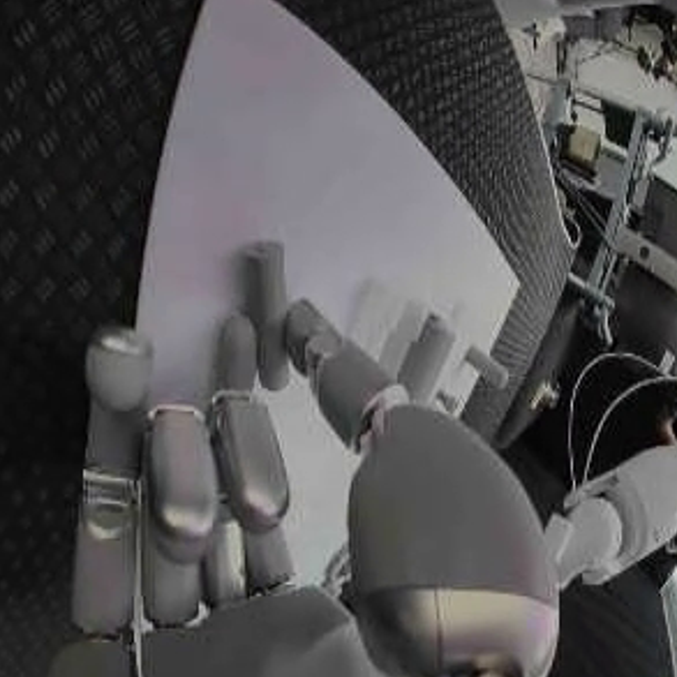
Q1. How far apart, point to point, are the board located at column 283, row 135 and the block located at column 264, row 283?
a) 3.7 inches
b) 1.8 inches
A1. b

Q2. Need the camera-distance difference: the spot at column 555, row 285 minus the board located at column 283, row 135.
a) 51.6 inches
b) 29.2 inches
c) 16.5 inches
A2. c

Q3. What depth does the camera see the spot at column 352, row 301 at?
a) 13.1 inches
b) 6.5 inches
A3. b

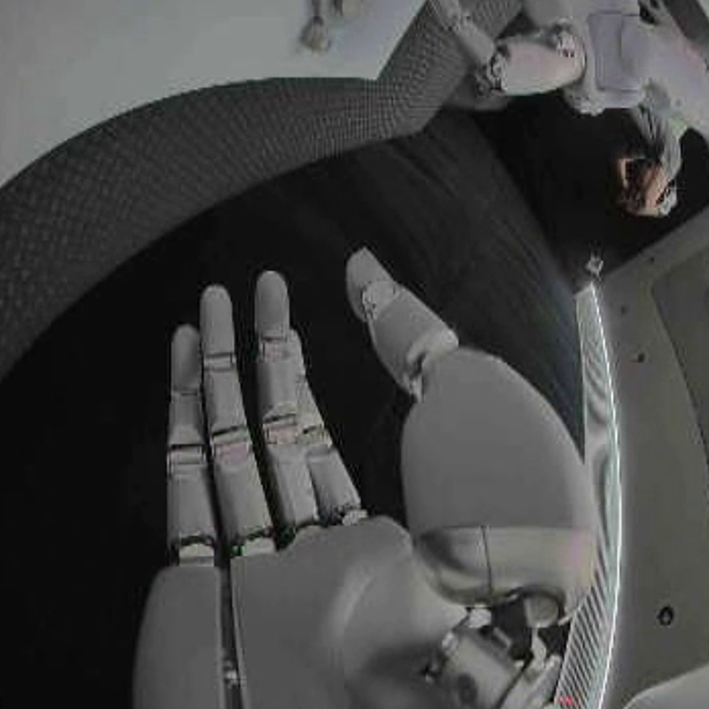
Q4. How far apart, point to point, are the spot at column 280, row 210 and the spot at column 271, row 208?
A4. 0.4 inches

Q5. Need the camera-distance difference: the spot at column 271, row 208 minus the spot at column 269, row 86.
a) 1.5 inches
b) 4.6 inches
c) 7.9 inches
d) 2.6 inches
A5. b

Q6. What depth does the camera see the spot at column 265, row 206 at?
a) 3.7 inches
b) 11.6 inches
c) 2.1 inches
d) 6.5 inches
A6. b

